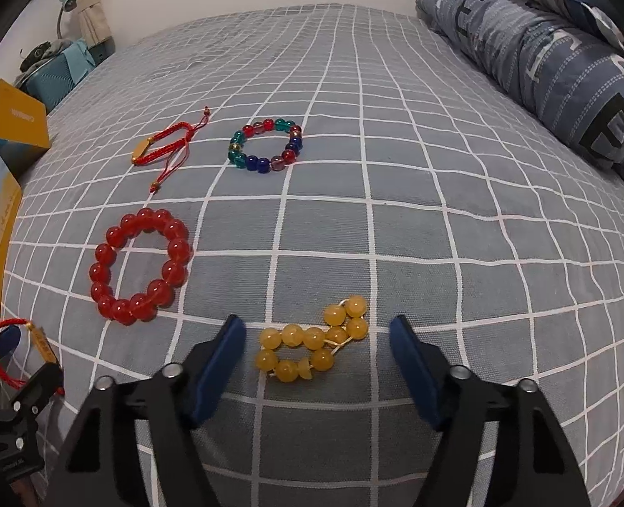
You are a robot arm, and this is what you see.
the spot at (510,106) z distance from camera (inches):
12
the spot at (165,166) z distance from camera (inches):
7
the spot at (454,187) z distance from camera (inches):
6
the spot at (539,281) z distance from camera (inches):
4
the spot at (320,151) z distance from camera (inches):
7
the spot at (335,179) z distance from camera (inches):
6
